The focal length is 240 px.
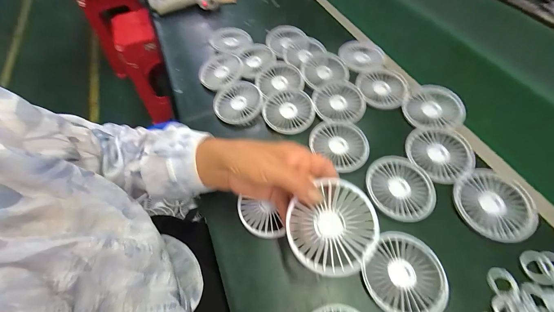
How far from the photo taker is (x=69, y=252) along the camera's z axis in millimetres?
178

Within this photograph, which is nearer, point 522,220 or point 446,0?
point 522,220

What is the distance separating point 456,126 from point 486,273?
0.204m

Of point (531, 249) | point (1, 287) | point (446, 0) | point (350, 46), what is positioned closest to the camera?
point (1, 287)

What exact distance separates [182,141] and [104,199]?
9.9 cm

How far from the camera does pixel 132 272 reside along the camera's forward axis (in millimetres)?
229

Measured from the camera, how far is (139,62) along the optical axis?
104.4cm

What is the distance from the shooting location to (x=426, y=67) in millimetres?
527

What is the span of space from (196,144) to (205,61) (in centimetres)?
29.0

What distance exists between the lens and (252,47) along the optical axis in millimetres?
500

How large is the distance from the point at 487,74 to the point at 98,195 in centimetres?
58.9

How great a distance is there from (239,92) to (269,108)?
74 mm

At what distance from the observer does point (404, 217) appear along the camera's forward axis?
0.303m

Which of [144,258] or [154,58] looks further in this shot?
[154,58]

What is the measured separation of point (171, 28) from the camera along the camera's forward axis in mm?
582

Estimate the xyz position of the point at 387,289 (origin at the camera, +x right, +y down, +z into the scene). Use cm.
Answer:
(12.4, 15.0, 26.6)

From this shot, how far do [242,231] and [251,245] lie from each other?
0.85 inches

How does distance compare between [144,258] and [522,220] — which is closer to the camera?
[144,258]

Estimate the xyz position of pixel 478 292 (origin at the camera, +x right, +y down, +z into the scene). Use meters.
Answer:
(0.225, 0.152, 0.264)

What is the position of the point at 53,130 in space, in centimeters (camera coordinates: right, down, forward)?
(-20.4, -2.4, 21.7)

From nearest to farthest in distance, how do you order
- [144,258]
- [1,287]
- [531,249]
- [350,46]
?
[1,287] < [144,258] < [531,249] < [350,46]

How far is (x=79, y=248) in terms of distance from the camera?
0.599 ft

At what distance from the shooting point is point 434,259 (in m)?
0.274
